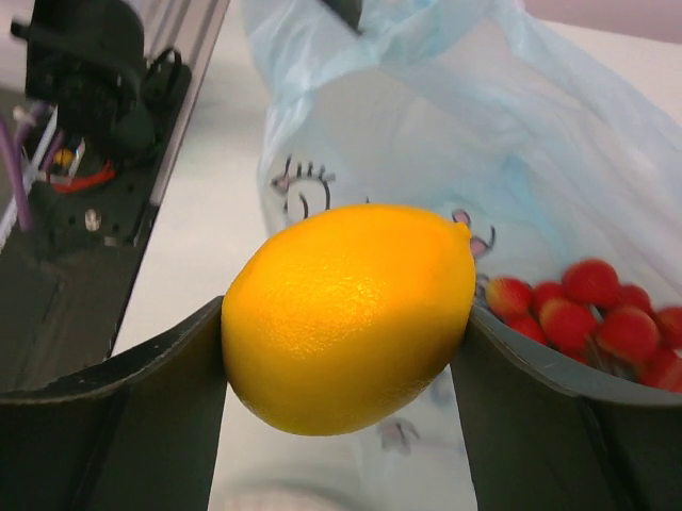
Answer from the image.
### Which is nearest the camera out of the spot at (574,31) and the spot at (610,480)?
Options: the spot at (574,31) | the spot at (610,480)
the spot at (610,480)

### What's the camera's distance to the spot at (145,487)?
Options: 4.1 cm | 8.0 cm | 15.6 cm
8.0 cm

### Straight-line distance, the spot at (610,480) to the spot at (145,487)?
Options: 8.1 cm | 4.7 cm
8.1 cm

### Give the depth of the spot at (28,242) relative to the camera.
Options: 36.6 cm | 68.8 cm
36.6 cm

